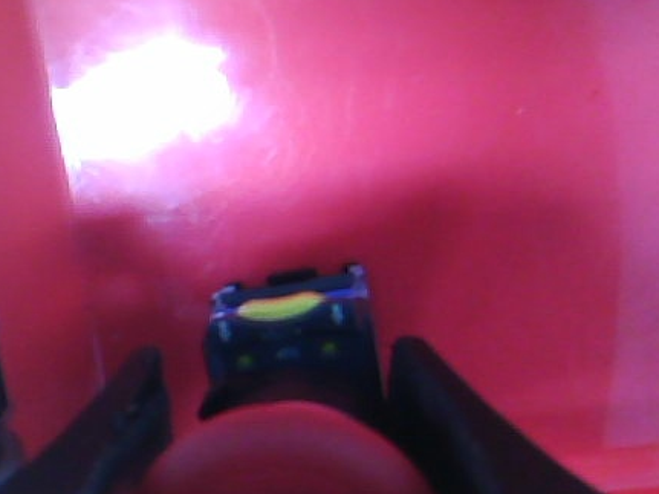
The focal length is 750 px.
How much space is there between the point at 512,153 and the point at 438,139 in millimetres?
15

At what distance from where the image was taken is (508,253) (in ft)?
0.51

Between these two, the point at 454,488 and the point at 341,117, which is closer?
the point at 454,488

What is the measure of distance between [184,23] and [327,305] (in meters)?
0.06

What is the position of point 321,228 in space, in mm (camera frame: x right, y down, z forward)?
(-2, -4, 153)

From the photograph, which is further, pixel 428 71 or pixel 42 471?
pixel 428 71

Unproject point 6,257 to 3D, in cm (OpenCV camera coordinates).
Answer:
(-5.9, 0.2, 13.4)

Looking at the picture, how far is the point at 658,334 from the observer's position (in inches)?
6.38

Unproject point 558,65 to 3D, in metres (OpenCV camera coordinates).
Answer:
(0.044, -0.035, 0.148)

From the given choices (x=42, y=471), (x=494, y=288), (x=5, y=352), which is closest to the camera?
(x=42, y=471)

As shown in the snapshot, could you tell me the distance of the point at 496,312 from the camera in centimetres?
15.9

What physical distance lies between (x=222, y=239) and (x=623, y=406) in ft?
0.29

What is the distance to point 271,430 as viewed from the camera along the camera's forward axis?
86mm

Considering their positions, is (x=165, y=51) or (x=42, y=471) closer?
(x=42, y=471)

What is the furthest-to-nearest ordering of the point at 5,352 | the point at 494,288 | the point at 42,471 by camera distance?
the point at 494,288
the point at 5,352
the point at 42,471

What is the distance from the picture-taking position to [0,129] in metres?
0.14

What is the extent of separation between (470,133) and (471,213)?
0.052 ft

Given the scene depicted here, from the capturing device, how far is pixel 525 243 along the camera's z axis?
15.6 cm

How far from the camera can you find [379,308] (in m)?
0.16

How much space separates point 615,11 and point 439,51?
3.4cm

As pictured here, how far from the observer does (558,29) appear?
0.479 feet

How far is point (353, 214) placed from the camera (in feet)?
0.50
